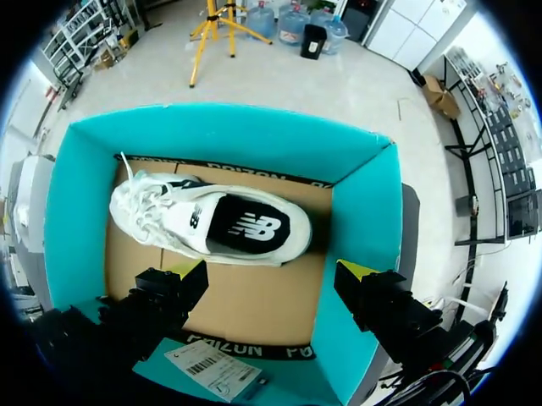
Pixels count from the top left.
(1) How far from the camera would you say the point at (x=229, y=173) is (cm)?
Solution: 26
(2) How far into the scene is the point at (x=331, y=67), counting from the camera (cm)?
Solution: 133
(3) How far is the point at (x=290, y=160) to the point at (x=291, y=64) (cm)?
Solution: 161
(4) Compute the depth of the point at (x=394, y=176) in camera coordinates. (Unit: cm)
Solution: 13
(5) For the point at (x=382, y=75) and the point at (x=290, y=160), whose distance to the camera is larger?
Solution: point at (x=382, y=75)
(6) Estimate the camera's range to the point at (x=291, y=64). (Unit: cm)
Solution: 128
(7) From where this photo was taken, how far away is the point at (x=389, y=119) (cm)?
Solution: 127
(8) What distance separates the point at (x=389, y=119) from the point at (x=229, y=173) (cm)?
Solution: 167
